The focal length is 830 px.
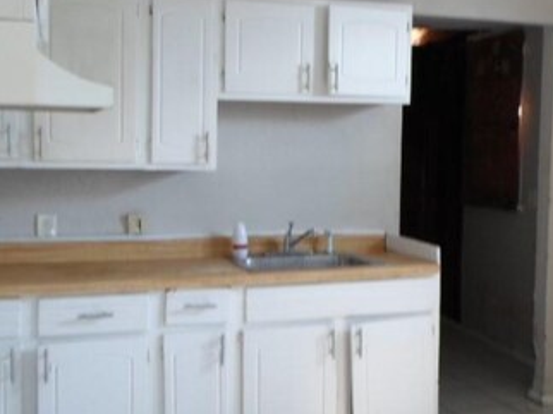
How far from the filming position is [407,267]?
364 cm

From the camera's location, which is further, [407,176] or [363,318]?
[407,176]

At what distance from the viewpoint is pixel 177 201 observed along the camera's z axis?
3.93 m

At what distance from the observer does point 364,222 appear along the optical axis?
4.19 meters

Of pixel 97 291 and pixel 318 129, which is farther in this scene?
pixel 318 129

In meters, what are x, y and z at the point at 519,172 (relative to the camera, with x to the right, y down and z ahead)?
(1.57, -0.22, 5.20)

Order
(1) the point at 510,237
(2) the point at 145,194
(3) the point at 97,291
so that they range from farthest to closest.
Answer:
1. (1) the point at 510,237
2. (2) the point at 145,194
3. (3) the point at 97,291

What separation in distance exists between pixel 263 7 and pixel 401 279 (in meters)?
1.34

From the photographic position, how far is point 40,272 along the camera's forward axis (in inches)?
137

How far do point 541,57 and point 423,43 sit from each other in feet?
5.70

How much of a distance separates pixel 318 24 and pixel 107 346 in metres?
1.64

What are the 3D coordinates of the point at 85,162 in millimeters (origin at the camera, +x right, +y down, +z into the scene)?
(-771, -183, 3498)

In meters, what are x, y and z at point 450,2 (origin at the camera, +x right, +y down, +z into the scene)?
(0.90, -1.05, 4.17)

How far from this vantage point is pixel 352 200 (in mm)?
4168

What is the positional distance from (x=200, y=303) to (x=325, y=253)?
0.86 metres

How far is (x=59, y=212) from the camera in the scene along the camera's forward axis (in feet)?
12.4

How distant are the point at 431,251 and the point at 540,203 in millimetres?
1034

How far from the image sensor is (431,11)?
4.16 metres

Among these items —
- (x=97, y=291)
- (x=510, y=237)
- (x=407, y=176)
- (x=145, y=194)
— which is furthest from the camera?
(x=407, y=176)

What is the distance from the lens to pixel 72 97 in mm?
1393

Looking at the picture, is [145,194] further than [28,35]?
Yes

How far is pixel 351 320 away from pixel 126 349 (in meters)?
0.94

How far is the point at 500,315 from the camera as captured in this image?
5.56 m
